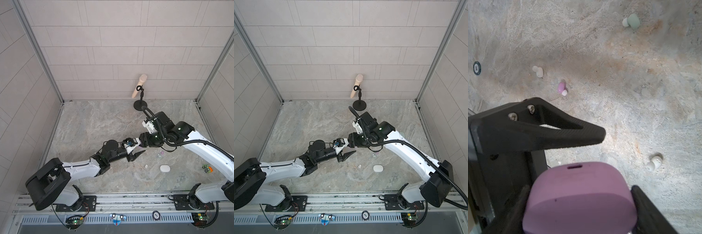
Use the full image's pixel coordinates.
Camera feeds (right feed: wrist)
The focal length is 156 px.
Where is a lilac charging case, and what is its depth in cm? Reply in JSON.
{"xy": [579, 206], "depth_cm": 7.6}
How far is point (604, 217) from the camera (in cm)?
7.7
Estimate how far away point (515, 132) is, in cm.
10.2
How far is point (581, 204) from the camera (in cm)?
7.6
